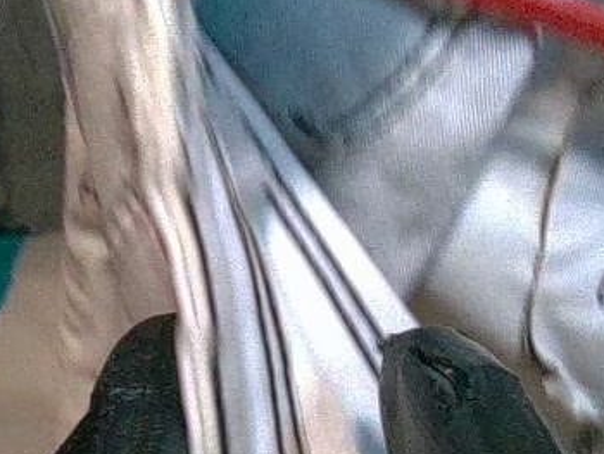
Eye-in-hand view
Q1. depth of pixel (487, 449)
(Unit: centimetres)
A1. 7.0 centimetres

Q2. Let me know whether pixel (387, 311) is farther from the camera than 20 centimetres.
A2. Nope

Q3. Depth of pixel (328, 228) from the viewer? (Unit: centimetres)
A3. 12.9 centimetres

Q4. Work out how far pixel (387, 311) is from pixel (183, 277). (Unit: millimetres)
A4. 50 millimetres

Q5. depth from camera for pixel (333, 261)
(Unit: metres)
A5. 0.125 metres

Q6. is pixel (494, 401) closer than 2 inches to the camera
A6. Nope

